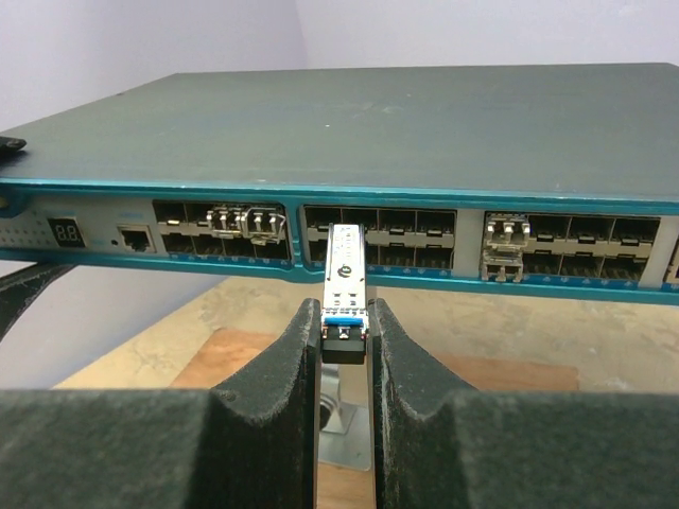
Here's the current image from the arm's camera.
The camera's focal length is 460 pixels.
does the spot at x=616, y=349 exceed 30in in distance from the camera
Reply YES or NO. NO
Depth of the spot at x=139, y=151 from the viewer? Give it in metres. About 0.227m
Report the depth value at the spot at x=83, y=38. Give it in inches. About 21.8in
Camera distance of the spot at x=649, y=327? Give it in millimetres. About 485mm
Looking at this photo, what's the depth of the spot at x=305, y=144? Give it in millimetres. About 222mm
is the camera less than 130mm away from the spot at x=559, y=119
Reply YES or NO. NO
